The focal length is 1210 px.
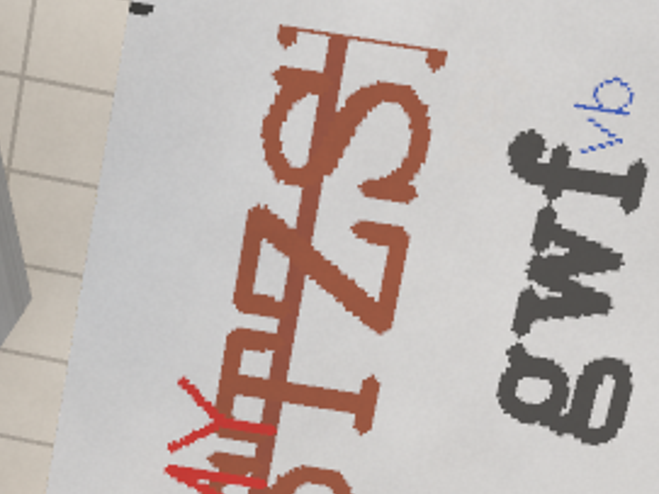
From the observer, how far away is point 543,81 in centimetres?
21.4

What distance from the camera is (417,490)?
228mm

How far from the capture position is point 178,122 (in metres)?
0.211

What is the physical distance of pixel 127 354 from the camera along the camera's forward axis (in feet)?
0.718

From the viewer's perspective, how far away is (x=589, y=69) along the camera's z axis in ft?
0.702
